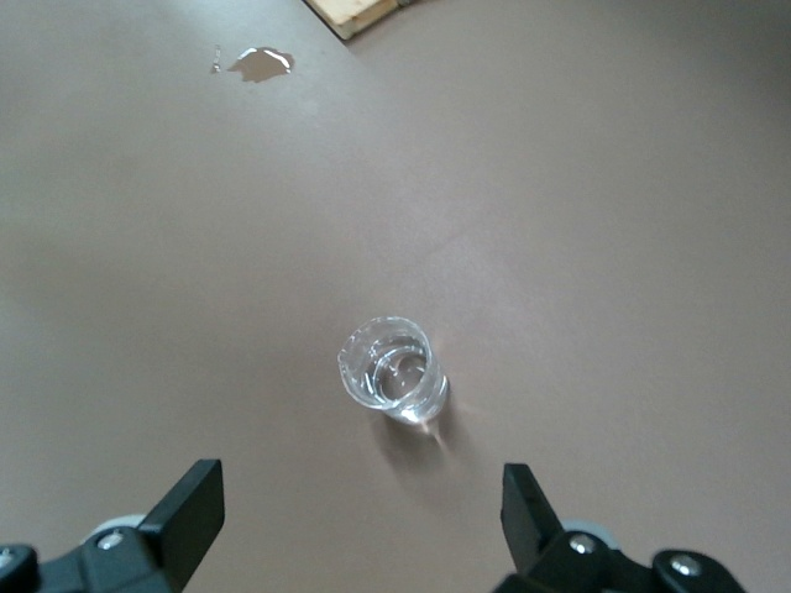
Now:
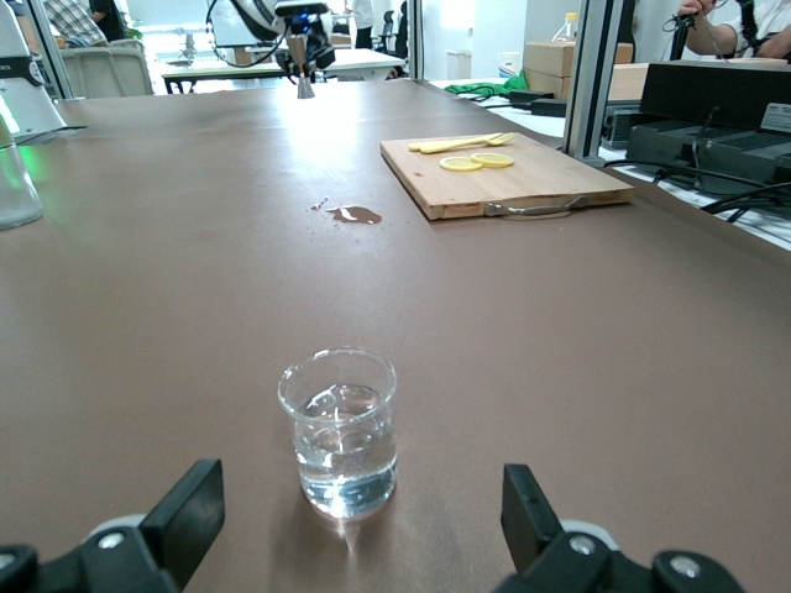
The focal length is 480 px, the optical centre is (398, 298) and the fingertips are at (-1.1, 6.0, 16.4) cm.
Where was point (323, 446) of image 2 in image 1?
[391, 402]
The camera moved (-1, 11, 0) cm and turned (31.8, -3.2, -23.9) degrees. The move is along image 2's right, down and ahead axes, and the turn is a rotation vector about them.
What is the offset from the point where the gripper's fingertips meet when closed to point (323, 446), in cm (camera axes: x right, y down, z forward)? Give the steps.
Same point in image 1: (391, 402)
Lens distortion: small
Corrected for the turn = (391, 402) rotated by (-31.8, 3.2, 23.9) degrees = (295, 739)
Parallax in y = 739 - 446 = 293 px
Pixels from centre = 739 - 298 = 441 px
Depth = (focal length * move down - pixels from centre * move ahead) / parallax = (480 * 11 - 441 * 0) / 293 = (5280 - 0) / 293 = 5280 / 293 = 18.0 cm
Right of the camera = (x - centre x) * depth / focal length = (323 - 398) * 18.0 / 480 = -2.8 cm
Down from the camera = (y - centre y) * depth / focal length = (446 - 298) * 18.0 / 480 = 5.5 cm
From the fingertips = (right, down, depth) - fingertips = (-2.8, 5.5, 18.0) - (-1.1, 6.0, 16.4) = (-1.7, -0.5, 1.6) cm
Would the fingertips close on that exact spot? no
